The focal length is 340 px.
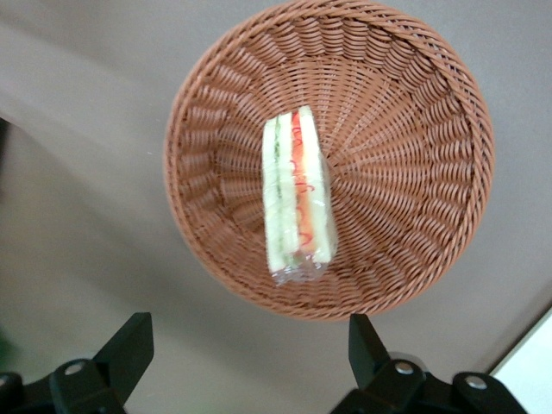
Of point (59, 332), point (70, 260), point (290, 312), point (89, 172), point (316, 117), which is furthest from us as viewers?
point (59, 332)

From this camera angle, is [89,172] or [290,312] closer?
[290,312]

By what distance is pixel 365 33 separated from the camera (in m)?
0.274

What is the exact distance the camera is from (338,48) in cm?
30.1

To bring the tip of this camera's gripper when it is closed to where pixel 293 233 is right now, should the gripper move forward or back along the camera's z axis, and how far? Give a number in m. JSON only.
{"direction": "forward", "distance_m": 0.089}

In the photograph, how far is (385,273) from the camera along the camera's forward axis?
0.339 m

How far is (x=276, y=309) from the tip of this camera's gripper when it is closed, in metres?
0.191

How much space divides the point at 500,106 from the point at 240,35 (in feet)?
0.803

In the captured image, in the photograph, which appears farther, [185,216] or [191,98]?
[185,216]

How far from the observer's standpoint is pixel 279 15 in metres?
0.265

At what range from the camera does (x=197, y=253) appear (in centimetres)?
34.3

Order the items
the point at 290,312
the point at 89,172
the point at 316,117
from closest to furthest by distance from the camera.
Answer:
the point at 316,117, the point at 290,312, the point at 89,172

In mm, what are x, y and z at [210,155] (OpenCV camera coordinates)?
(-71, -58, 350)

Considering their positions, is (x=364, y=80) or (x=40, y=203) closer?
(x=364, y=80)

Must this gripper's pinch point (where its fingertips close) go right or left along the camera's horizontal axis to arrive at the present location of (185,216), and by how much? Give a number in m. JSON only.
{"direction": "left", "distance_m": 0.081}

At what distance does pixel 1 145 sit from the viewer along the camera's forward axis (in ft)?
1.319

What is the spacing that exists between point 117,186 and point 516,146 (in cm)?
42.5

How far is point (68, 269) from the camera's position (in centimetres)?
44.3

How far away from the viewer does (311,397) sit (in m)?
0.442

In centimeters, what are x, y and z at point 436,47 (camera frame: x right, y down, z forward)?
(12.3, -12.8, 25.8)

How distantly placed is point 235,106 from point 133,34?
0.129 m

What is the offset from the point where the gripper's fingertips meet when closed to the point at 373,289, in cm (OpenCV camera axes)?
(10.7, 2.6, 17.2)

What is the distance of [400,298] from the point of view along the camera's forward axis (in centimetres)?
32.0

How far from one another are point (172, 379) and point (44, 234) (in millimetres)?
262

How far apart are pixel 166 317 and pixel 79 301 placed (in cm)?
12.7

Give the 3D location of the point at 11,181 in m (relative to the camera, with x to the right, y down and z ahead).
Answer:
(-0.333, -0.037, 0.415)

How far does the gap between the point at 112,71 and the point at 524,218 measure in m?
0.453
